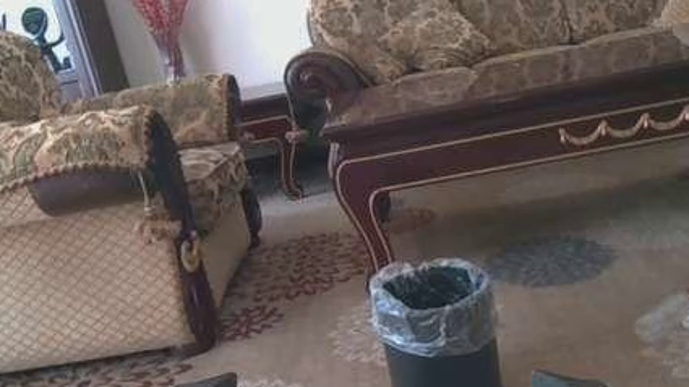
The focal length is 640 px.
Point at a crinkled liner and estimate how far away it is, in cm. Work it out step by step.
Pixel: (459, 327)
Edges: (373, 313), (493, 304)
Size in the image = sqrt((493 - 373)**2 + (313 - 304)**2) = 120 px
Physical size ~ 21.7 cm
Depth = focal length * physical size / size in the image = 640 * 21.7 / 120 = 115.7 cm
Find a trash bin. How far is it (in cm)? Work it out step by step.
Pixel: (438, 374)
Edges: (385, 356), (495, 341)
Size in the image = sqrt((495 - 385)**2 + (356 - 341)**2) = 111 px
Physical size ~ 20.2 cm
Depth = focal length * physical size / size in the image = 640 * 20.2 / 111 = 116.5 cm
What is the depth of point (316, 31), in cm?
331.1
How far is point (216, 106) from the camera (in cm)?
228.9
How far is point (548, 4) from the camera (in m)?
3.25
